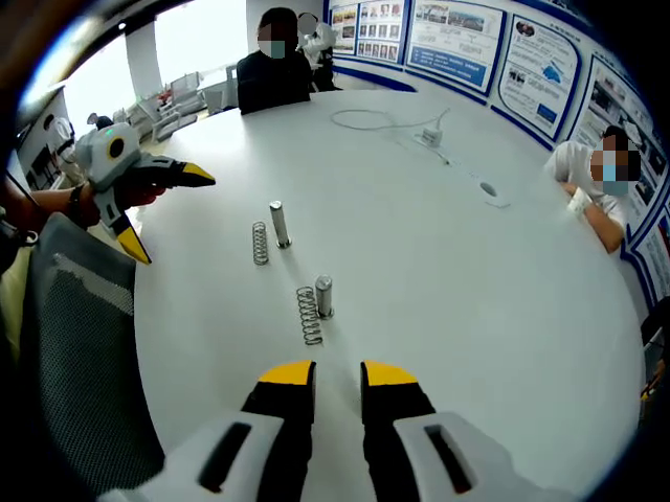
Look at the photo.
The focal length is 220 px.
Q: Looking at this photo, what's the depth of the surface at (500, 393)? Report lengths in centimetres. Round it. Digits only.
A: 15
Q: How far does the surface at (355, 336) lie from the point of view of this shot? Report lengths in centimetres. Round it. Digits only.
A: 18
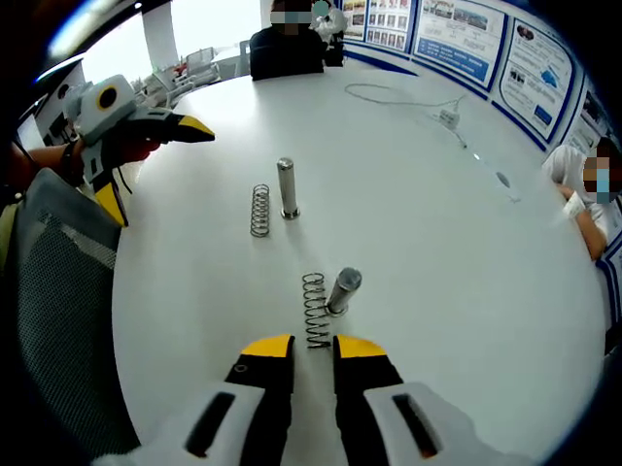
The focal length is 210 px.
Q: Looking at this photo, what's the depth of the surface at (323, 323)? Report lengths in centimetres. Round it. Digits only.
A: 13
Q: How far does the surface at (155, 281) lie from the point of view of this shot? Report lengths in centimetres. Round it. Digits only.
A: 14
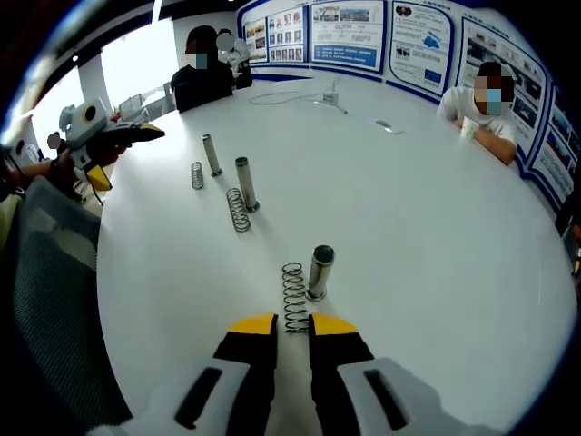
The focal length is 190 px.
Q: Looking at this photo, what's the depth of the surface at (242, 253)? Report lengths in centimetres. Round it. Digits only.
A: 16
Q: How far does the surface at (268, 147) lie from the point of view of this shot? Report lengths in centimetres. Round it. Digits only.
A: 28
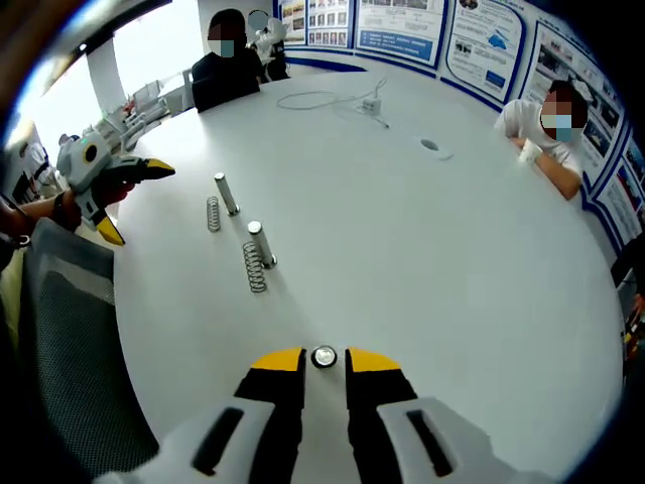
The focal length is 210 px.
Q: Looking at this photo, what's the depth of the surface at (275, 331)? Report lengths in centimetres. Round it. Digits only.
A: 17
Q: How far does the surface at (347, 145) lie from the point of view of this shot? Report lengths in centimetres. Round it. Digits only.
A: 33
